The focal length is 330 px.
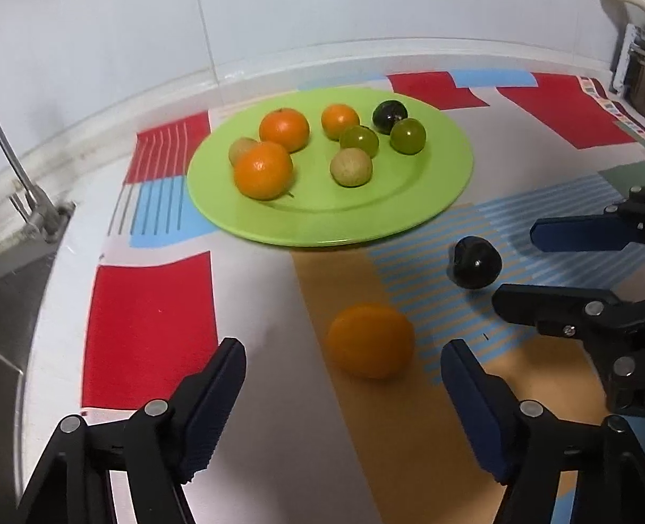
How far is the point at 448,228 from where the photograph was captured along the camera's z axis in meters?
0.190

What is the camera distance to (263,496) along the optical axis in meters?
0.107

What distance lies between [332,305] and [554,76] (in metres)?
0.505

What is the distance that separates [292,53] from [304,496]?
0.377 m

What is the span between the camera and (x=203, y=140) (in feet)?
0.917

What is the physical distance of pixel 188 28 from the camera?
0.249 metres

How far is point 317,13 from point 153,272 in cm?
29.9

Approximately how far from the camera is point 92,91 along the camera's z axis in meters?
0.257

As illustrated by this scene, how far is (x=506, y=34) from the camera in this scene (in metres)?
0.319

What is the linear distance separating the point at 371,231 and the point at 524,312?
0.089 m

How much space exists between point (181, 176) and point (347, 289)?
0.175m

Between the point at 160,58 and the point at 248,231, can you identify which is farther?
the point at 160,58

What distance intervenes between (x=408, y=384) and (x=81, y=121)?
0.411m

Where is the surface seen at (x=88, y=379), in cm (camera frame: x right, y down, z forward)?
(-12.3, 6.1, 13.1)

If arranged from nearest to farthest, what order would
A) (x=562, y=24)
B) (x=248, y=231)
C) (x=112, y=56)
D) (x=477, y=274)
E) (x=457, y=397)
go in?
(x=457, y=397) → (x=477, y=274) → (x=248, y=231) → (x=112, y=56) → (x=562, y=24)

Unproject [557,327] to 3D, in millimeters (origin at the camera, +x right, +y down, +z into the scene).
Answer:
(83, 24, 93)

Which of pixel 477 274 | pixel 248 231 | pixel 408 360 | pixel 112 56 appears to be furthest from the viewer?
pixel 112 56

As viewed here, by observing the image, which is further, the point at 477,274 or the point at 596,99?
the point at 596,99

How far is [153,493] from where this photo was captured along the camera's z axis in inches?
1.82

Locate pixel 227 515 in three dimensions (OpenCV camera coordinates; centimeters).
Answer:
(-4.2, 10.5, 10.1)

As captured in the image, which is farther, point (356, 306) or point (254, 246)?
point (254, 246)

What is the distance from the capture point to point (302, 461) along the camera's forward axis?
117 millimetres

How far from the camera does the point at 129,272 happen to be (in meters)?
0.183
